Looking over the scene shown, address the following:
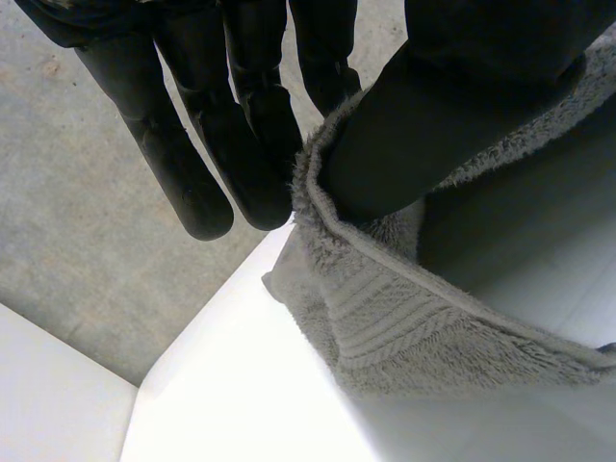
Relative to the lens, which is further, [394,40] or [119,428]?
[394,40]

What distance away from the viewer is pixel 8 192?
55.6cm

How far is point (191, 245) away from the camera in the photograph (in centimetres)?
64.3

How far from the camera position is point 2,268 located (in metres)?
0.570

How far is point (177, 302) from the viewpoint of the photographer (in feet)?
2.137

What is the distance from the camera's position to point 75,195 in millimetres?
582

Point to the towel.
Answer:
(386, 318)

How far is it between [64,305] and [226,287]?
25.9 centimetres

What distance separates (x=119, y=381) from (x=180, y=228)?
0.270 m

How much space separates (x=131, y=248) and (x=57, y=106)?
0.780ft

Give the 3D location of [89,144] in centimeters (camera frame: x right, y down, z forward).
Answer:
(-33.8, -13.8, 57.7)

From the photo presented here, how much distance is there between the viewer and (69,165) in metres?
0.574

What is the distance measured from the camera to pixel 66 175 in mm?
575

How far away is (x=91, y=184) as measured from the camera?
586mm

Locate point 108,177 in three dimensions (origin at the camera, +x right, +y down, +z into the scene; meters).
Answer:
(-0.316, -0.089, 0.591)

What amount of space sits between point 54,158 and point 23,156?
40 millimetres

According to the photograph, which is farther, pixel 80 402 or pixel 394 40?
pixel 394 40
